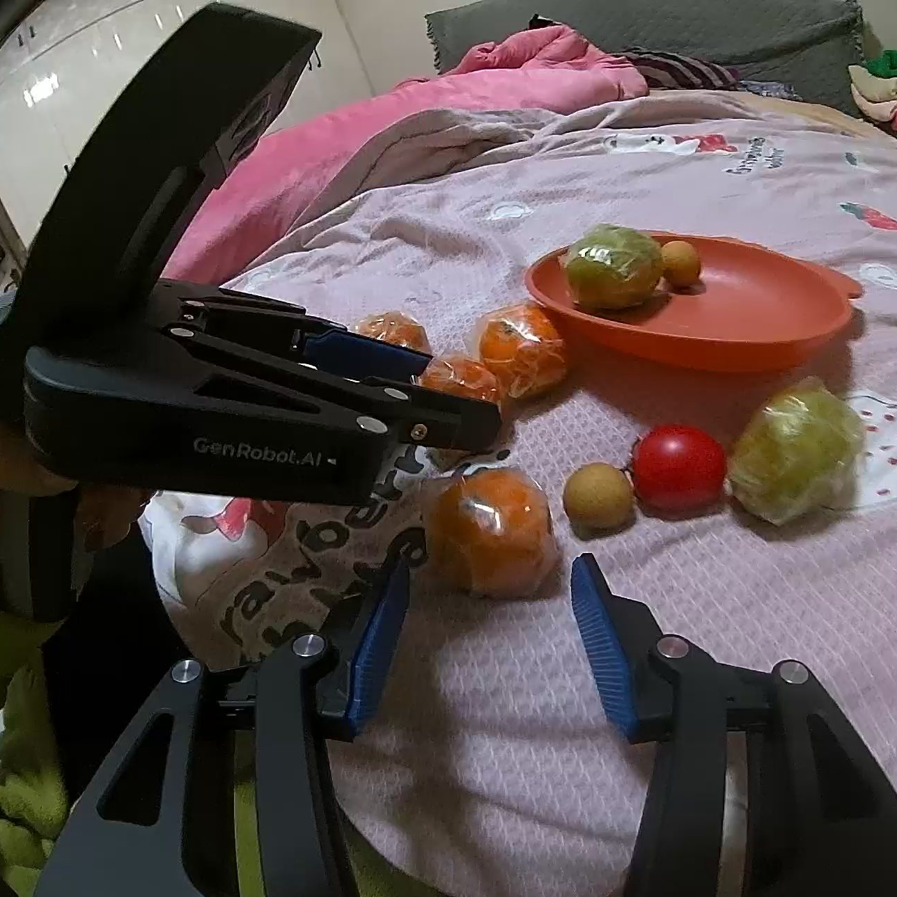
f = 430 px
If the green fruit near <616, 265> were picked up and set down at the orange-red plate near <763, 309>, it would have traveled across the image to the right.
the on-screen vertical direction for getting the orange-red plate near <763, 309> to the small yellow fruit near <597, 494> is down
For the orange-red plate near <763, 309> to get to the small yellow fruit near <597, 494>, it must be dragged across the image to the left.
